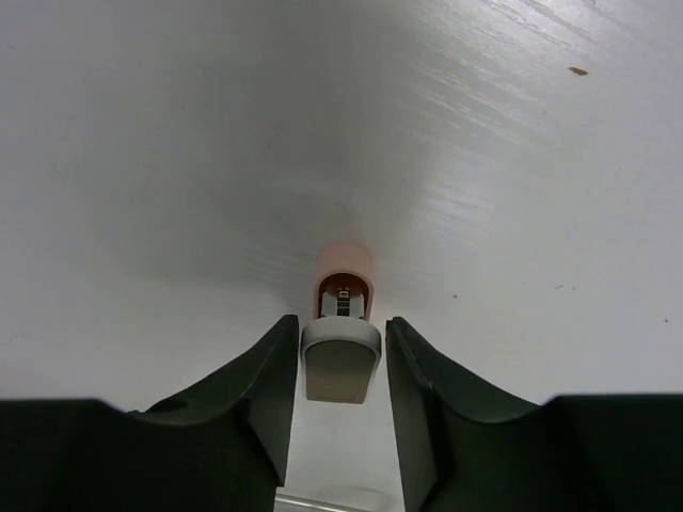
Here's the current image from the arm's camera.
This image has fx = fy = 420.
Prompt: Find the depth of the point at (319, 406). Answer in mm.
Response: 233 millimeters

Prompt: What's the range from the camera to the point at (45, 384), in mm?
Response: 229 millimeters

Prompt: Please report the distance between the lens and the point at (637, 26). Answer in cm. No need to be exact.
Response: 11 centimeters

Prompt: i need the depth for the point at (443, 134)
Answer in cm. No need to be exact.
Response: 13 centimeters

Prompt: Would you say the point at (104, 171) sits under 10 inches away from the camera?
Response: yes

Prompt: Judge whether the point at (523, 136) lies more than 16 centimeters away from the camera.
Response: no

